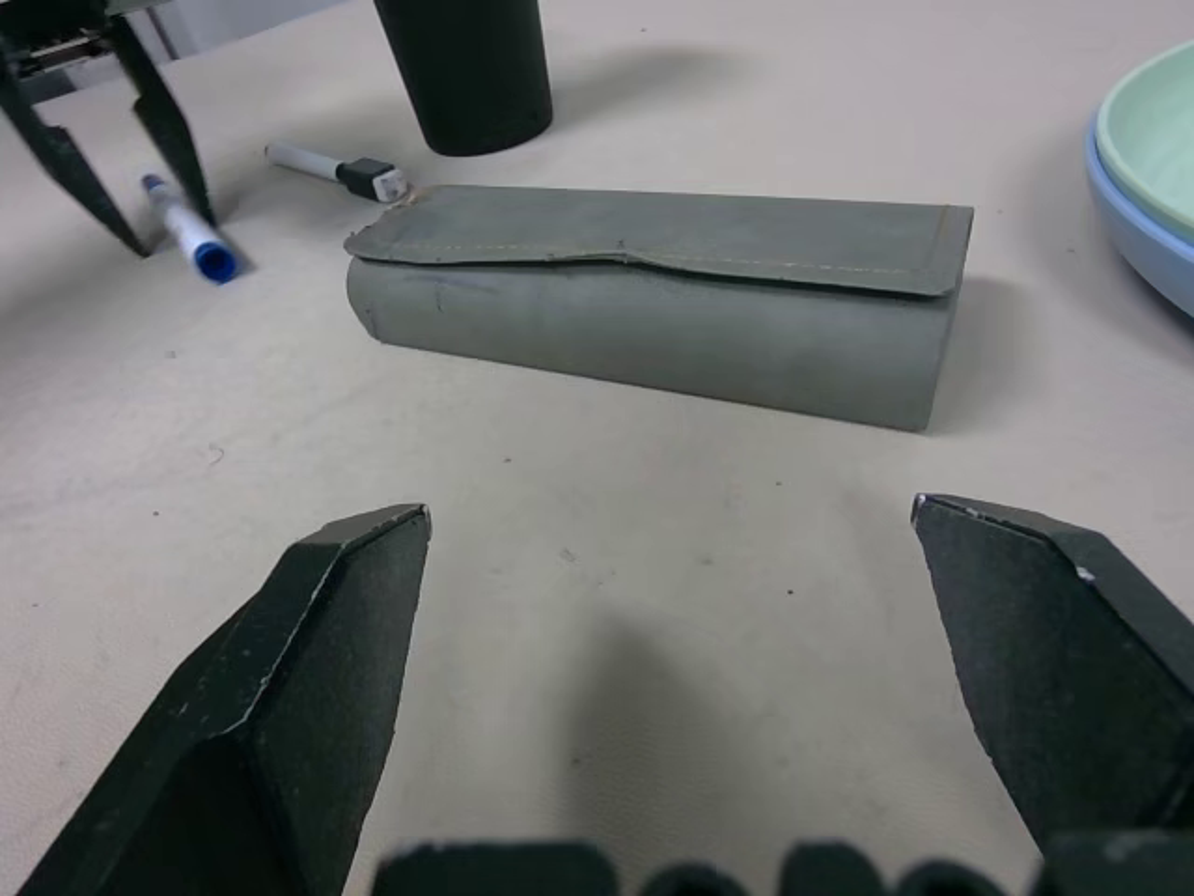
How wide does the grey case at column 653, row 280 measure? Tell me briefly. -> Close to 4.7 cm.
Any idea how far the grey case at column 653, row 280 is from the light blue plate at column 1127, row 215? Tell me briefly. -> Looks like 9.6 cm.
